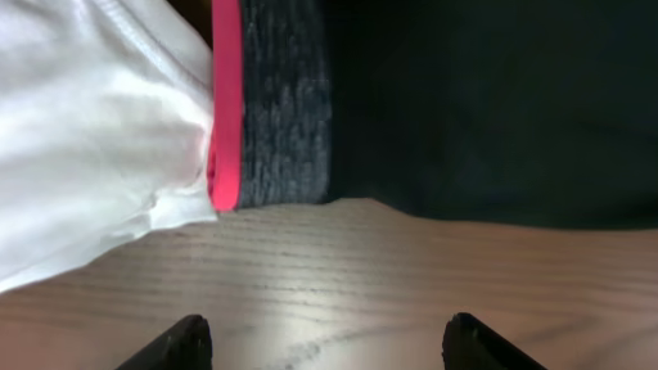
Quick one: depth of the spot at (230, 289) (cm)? 22.7 centimeters.
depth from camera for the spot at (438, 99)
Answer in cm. 20.9 centimeters.
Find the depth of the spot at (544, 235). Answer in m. 0.248 meters.
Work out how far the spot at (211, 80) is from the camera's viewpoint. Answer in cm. 16.9 centimeters.
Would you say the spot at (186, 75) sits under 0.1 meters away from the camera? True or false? False.
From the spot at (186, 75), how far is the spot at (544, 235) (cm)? 21.6 centimeters.
